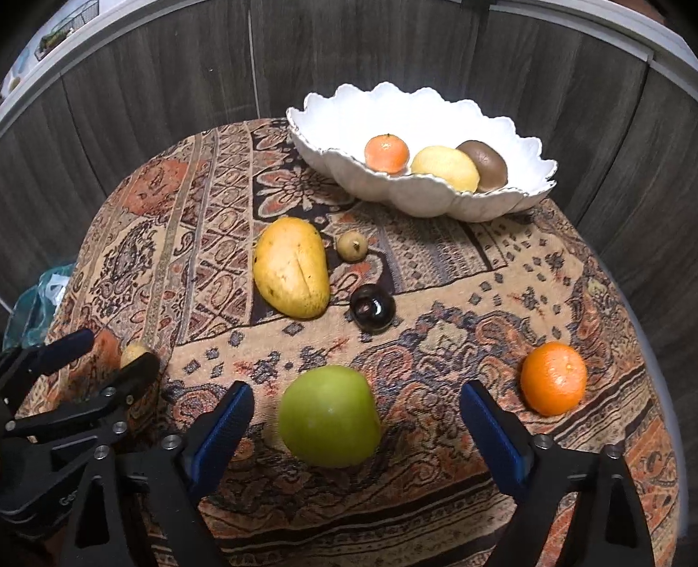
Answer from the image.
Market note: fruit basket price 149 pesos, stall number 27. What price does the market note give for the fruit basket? The fruit basket is priced at 149 pesos.
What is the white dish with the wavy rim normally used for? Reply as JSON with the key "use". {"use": "holding or serving food such as fruit"}
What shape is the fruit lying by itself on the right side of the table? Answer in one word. Round
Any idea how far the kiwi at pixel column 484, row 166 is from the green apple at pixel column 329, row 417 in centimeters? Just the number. 25.1
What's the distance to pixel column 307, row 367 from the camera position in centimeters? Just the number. 15.8
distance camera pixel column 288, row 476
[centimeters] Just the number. 11.5
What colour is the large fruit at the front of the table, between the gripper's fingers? Green
